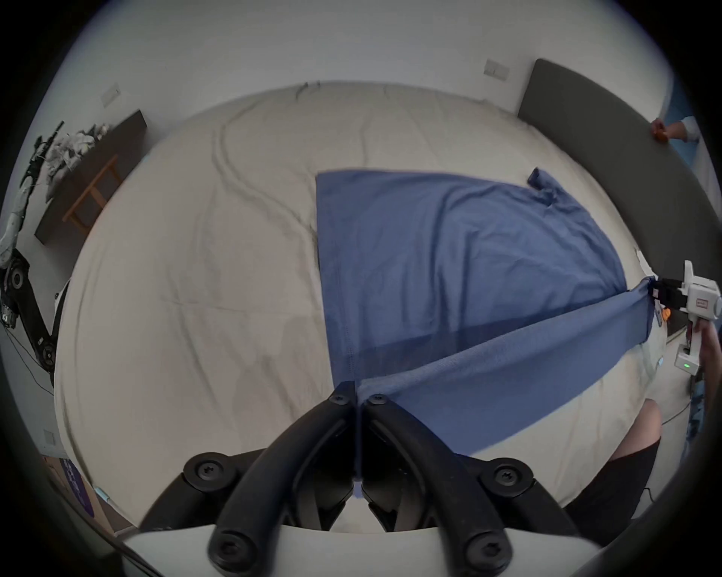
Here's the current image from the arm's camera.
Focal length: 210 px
Question: Quick one: depth of the spot at (549, 266)?
Answer: 0.244 m

Question: Quick one: depth of the spot at (306, 385)?
Answer: 0.172 m

Question: Quick one: depth of the spot at (188, 390)?
Answer: 0.158 m

Question: Quick one: depth of the spot at (441, 206)?
Answer: 0.279 m

Question: Quick one: depth of the spot at (319, 130)?
Answer: 0.391 m

Question: Quick one: depth of the spot at (311, 185)?
Answer: 0.290 m

Question: Work out how far the spot at (549, 266) is from the spot at (228, 222).
Answer: 0.481 m

